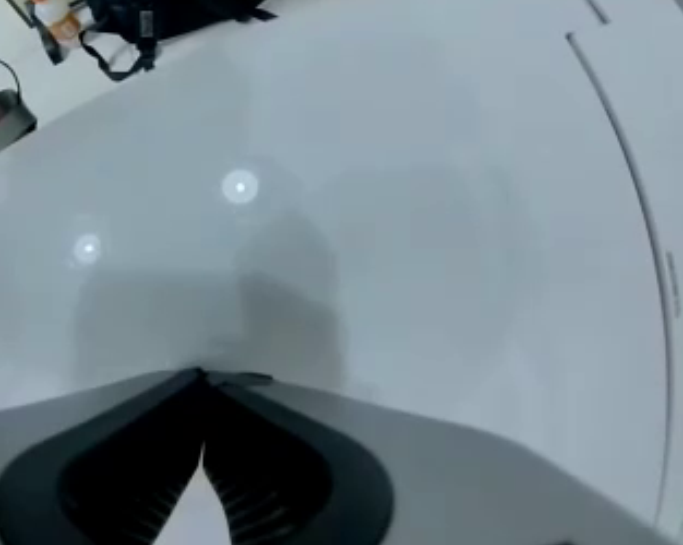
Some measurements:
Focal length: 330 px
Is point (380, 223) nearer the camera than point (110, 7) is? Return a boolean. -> true
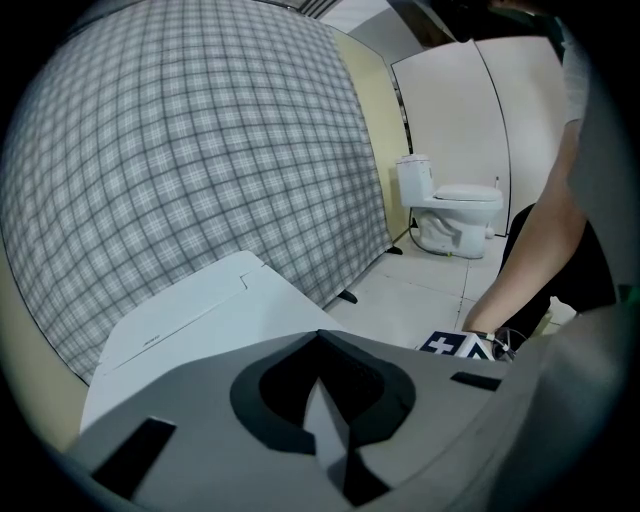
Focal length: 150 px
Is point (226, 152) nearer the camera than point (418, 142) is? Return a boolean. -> true
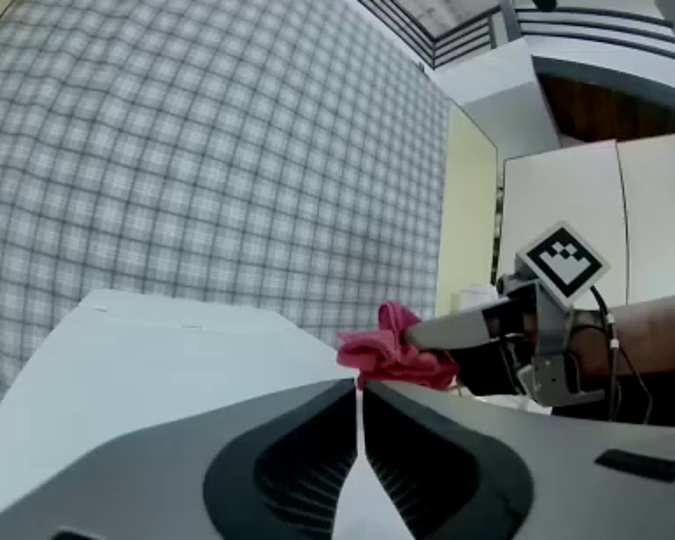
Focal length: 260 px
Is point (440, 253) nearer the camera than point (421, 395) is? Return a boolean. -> false
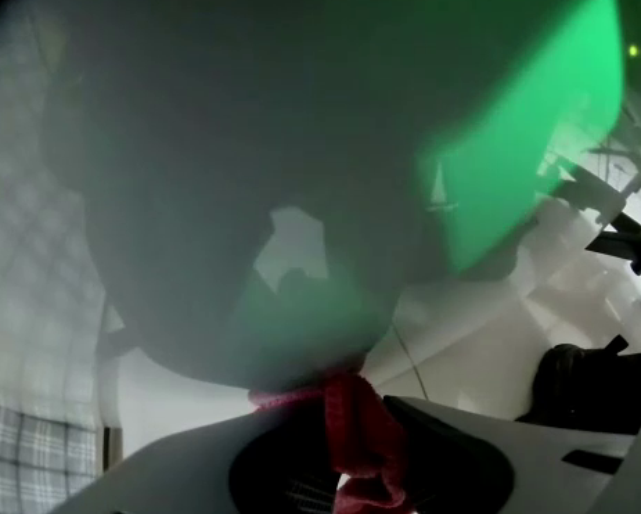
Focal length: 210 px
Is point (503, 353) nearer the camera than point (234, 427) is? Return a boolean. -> false
